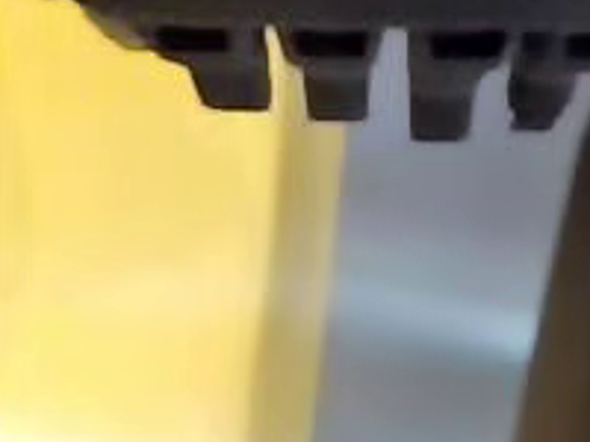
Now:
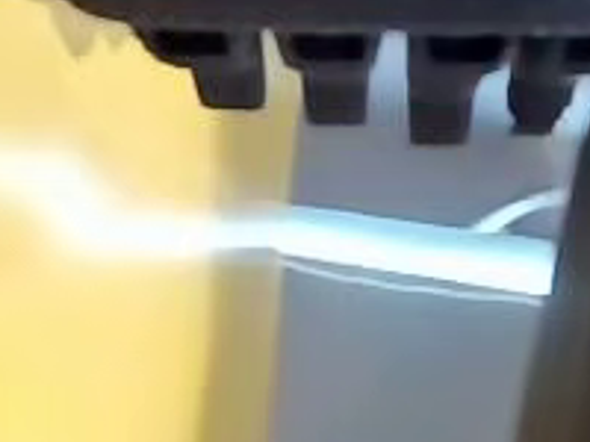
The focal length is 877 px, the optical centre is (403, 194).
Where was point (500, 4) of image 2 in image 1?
on the gripper
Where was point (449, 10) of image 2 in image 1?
on the gripper
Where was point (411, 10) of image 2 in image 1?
on the gripper
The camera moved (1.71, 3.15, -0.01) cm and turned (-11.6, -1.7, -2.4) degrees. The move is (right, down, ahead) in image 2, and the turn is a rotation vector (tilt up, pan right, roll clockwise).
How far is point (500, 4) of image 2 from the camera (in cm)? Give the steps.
Same point in image 1: it moves with the camera, so can't triangulate
Depth by eye: about 7.2 cm
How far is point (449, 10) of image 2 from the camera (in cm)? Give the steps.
Same point in image 1: it moves with the camera, so can't triangulate
Depth by eye: about 7.5 cm
